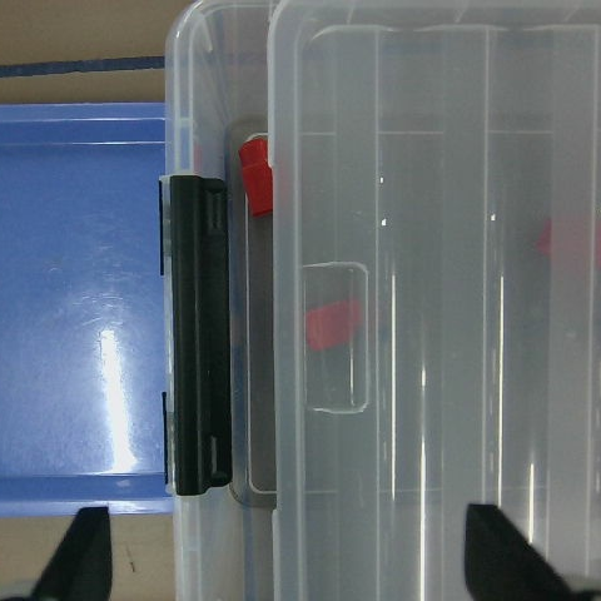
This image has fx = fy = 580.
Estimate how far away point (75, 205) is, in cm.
49.0
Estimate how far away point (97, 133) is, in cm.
47.6
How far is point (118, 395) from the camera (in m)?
0.497
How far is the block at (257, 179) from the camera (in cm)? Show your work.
Real span ≈ 6.2 cm
Opposite edges: (251, 138), (263, 216)
Span in pixels = √((263 − 251)² + (216 − 138)²) = 79 px
Depth = focal length × real span ÷ span in pixels = 580 × 6.2 ÷ 79 = 45.5 cm
